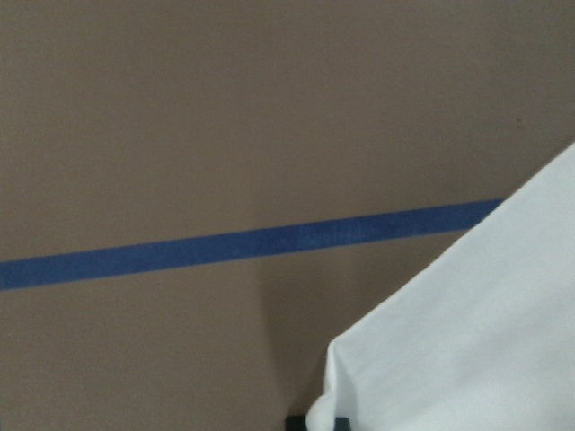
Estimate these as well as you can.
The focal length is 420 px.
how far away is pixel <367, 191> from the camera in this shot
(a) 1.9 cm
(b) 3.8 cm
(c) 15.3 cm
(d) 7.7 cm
(c)
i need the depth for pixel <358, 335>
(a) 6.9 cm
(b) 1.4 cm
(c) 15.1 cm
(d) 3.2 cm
(c)
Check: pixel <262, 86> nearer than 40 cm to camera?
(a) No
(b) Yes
(b)
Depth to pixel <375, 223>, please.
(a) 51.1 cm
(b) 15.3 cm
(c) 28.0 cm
(b)
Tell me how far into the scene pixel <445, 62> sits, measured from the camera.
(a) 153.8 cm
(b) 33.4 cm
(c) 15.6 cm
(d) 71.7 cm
(c)
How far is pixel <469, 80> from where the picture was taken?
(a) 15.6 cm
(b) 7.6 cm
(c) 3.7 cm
(a)
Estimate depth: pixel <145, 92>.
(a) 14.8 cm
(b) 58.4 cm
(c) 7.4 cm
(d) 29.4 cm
(a)
